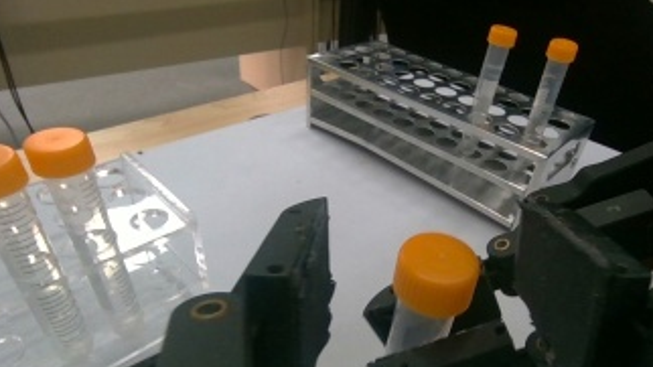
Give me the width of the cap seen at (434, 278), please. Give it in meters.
0.020
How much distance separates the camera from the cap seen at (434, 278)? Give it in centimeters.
10.5
